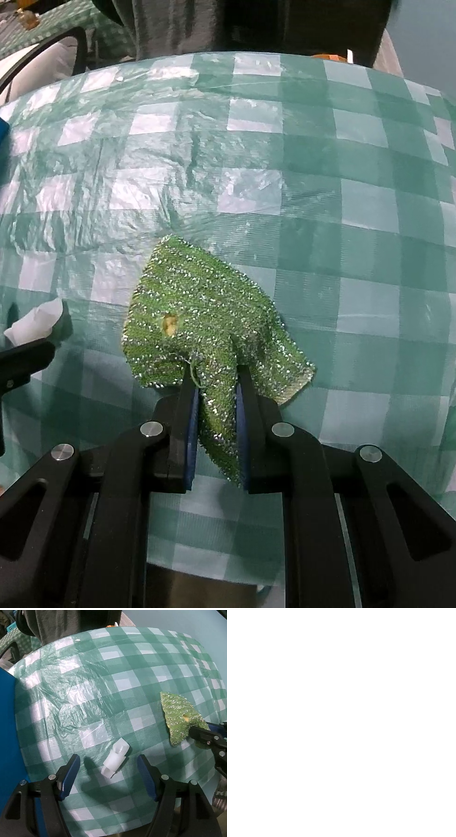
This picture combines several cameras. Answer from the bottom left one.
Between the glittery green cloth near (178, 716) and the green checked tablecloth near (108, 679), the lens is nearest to the glittery green cloth.
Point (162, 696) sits 13.3 centimeters from the camera.
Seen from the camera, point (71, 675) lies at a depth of 14.2 centimeters.
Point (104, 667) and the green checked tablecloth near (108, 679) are 2.3 centimeters apart.
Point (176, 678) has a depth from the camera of 16.1 centimeters.
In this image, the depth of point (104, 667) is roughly 14.9 centimeters.
